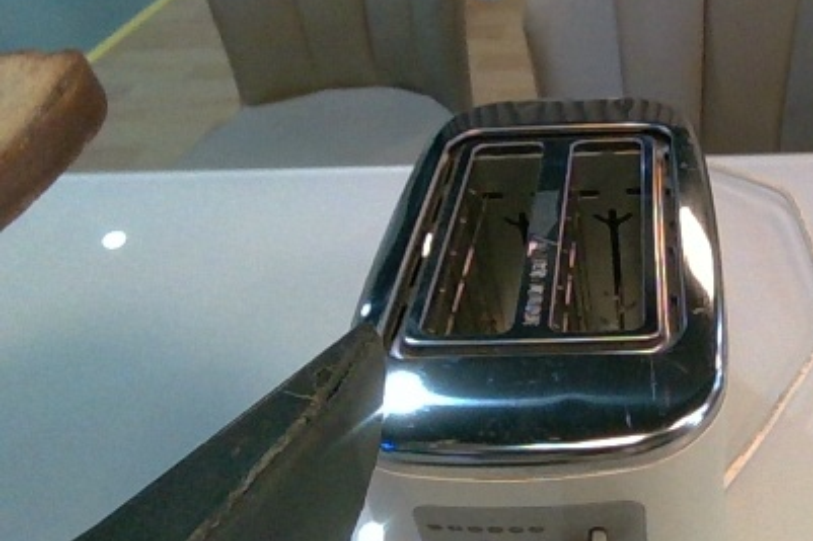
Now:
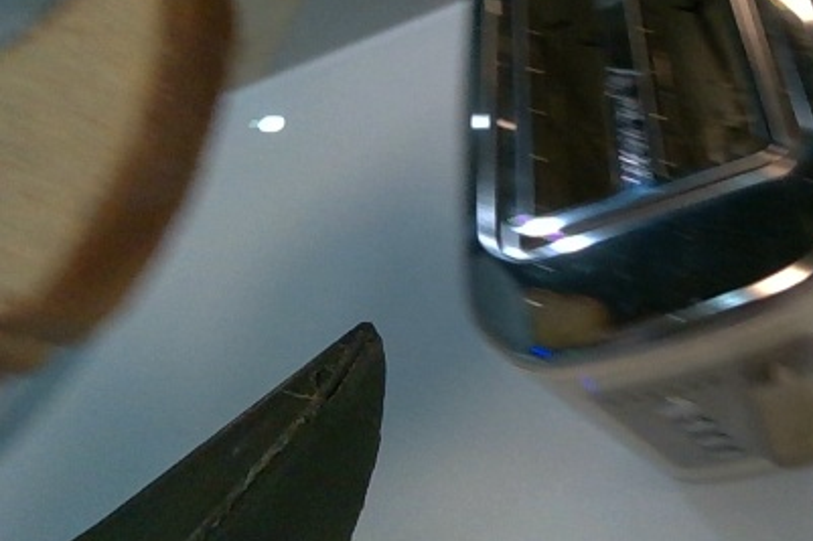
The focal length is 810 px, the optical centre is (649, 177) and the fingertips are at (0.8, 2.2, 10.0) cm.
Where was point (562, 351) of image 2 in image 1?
[409, 449]
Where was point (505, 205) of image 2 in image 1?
[399, 315]
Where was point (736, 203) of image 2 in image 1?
[608, 365]
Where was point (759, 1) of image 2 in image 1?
[668, 223]
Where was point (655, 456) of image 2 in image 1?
out of view
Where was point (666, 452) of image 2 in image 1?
out of view
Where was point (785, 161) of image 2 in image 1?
[658, 343]
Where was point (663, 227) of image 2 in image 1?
[539, 367]
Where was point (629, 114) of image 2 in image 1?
[539, 273]
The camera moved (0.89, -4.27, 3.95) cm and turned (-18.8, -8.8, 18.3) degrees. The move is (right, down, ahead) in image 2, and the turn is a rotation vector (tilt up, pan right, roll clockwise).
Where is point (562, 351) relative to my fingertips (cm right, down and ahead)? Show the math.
In image 1: (409, 449)
Lens distortion: small
With the camera's turn undone = (409, 449) rotated by (18.8, 8.8, -18.3) degrees = (597, 211)
Disparity in y = 211 - 351 = -140 px
Pixels from centre = 211 - 177 = 34 px
Depth = (focal length × move down - pixels from centre × move ahead) / disparity = (810 × (-4.27) - 34 × 3.95) / (-140) = (-3458.7 - 134.3) / (-140) = -3593 / (-140) = 25.7 cm
Right of the camera = (x - centre x) × depth / focal length = (562 - 649) × 25.7 / 810 = -2.8 cm
Down from the camera = (y - centre y) × depth / focal length = (351 - 177) × 25.7 / 810 = 5.5 cm
From the fingertips = (right, down, depth) - fingertips = (-2.8, 5.5, 25.7) - (0.8, 2.2, 10.0) = (-3.6, 3.3, 15.7) cm
Between the fingers? no
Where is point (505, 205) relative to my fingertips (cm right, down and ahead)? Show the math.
In image 1: (399, 315)
Lens distortion: small
With the camera's turn undone = (399, 315) rotated by (18.8, 8.8, -18.3) degrees = (543, 100)
Disparity in y = 100 - 205 = -105 px
Pixels from centre = 100 - 177 = -77 px
Depth = (focal length × move down - pixels from centre × move ahead) / disparity = (810 × (-4.27) - (-77) × 3.95) / (-105) = (-3458.7 - (-304.15)) / (-105) = -3154.55 / (-105) = 30.0 cm
Right of the camera = (x - centre x) × depth / focal length = (505 - 649) × 30.0 / 810 = -5.3 cm
Down from the camera = (y - centre y) × depth / focal length = (205 - 177) × 30.0 / 810 = 1.0 cm
From the fingertips = (right, down, depth) - fingertips = (-5.3, 1.0, 30.0) - (0.8, 2.2, 10.0) = (-6.1, -1.2, 20.0) cm
Between the fingers? no
